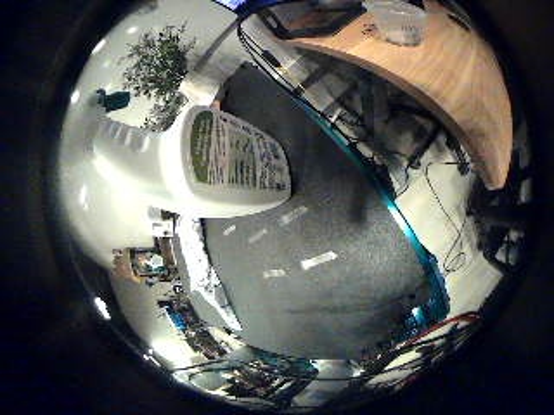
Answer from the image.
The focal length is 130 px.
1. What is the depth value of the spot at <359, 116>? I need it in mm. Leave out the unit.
831
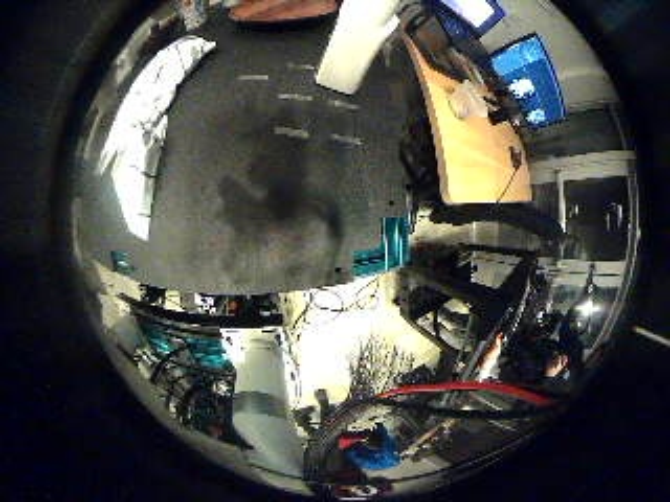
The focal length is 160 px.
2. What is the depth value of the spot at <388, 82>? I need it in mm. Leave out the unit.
252
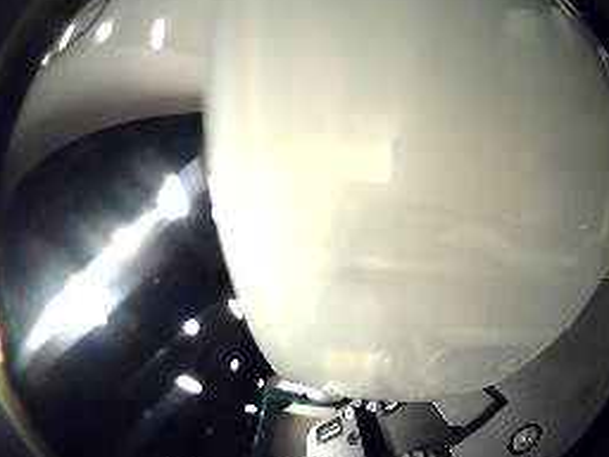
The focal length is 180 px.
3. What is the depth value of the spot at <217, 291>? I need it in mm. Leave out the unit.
3321
